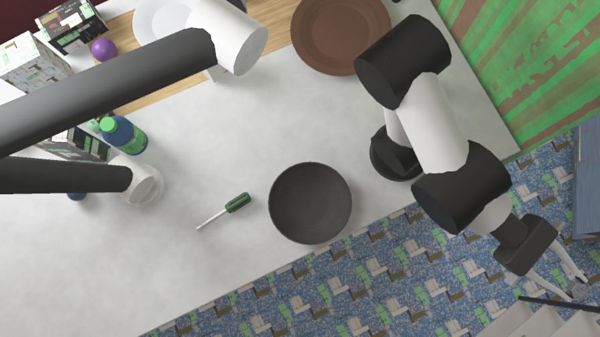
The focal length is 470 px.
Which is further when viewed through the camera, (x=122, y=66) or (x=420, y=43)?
(x=420, y=43)

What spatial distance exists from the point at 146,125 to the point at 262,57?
1.034ft

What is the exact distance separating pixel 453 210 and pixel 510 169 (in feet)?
4.619

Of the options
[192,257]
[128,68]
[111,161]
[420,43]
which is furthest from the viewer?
[192,257]

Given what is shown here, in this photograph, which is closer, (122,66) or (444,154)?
(122,66)

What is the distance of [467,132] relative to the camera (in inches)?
41.91

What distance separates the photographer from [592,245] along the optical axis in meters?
1.854

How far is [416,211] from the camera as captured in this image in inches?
75.25

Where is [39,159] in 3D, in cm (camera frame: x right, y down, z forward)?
(-39.0, -1.4, 71.1)

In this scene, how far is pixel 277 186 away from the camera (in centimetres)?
102.5

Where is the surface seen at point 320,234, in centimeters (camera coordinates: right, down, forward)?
(4.4, 14.1, 101.2)

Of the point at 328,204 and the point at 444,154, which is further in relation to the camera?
the point at 328,204

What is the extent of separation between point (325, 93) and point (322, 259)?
3.135 feet

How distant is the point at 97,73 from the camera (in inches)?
21.42

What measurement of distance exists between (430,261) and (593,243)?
638 millimetres

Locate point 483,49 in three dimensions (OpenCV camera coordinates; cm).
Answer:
(39.7, -25.8, 102.4)

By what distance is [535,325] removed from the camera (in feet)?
5.207

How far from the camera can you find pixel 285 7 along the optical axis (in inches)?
45.20

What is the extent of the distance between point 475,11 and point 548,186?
46.73 inches

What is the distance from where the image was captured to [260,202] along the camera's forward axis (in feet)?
3.454

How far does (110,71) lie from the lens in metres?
0.546

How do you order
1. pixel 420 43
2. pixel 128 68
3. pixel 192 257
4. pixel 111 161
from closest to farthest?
pixel 128 68 → pixel 420 43 → pixel 111 161 → pixel 192 257

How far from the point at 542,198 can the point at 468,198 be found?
142.5 centimetres
